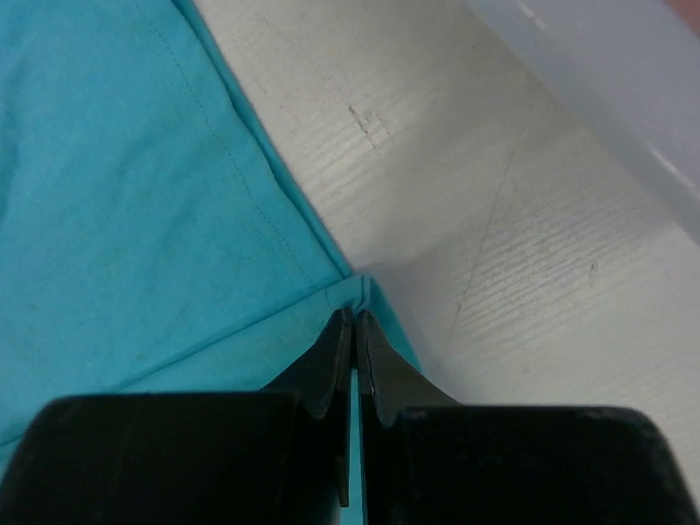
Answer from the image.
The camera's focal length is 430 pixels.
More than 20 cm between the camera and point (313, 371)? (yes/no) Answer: No.
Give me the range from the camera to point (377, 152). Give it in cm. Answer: Roughly 15.2 cm.
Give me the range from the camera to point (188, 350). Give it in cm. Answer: I'd say 17.5 cm.
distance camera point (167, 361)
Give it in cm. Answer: Depth: 17.7 cm.
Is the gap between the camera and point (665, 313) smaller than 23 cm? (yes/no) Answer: Yes.
